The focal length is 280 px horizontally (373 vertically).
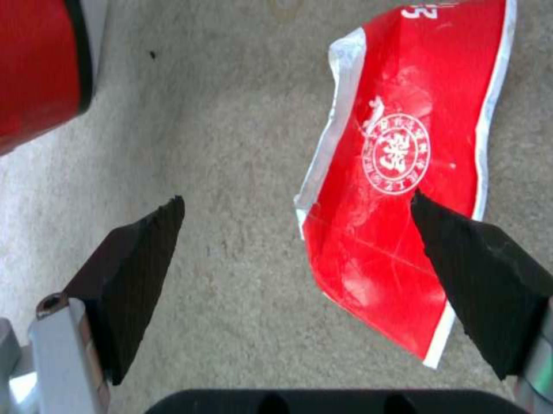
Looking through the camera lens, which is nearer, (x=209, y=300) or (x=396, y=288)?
(x=396, y=288)

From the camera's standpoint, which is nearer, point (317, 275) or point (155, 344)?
point (317, 275)

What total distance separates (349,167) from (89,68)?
225 millimetres

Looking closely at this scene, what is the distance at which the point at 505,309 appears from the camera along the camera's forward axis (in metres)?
0.08

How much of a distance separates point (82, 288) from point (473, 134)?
7.75 inches

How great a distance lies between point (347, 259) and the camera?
0.589ft

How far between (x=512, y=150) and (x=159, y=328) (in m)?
0.34

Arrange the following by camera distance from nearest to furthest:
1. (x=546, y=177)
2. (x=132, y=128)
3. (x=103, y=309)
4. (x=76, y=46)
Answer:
(x=103, y=309)
(x=546, y=177)
(x=76, y=46)
(x=132, y=128)

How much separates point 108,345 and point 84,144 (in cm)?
45.4

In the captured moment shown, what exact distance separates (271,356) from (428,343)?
0.414 ft

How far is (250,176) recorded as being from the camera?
269 mm

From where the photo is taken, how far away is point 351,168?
0.601 feet

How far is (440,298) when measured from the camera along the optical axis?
0.16 metres

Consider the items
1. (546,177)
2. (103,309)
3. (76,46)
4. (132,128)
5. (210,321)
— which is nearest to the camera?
(103,309)

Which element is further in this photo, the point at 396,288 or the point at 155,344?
the point at 155,344

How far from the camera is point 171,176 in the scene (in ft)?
1.07

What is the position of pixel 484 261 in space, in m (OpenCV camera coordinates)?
(0.064, 0.012, 0.085)

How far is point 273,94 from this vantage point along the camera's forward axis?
0.26 meters

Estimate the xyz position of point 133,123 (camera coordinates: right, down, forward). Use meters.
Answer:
(-0.192, -0.085, 0.377)

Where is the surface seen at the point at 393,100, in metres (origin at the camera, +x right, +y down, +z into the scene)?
(0.076, -0.052, 0.180)

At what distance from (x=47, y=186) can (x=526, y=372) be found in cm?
63.9

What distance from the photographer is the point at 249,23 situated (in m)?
0.28

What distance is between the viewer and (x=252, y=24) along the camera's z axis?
28.3cm
